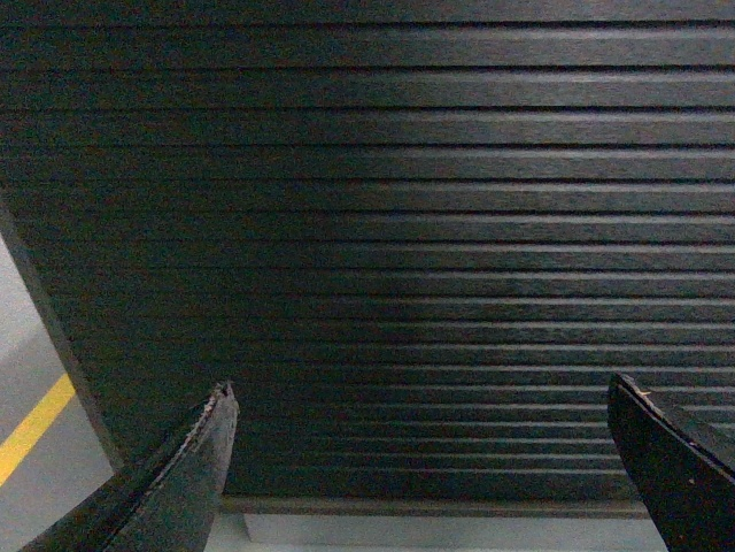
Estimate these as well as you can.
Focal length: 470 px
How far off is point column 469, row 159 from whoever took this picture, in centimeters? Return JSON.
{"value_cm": 30.6}
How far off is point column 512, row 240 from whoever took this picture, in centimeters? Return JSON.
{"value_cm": 33.7}
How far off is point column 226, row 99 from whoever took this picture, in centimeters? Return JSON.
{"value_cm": 29.2}
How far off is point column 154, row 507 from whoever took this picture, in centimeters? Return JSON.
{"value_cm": 6.9}
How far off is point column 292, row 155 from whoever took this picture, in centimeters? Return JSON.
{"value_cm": 30.7}
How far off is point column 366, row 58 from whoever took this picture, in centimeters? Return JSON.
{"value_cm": 27.6}
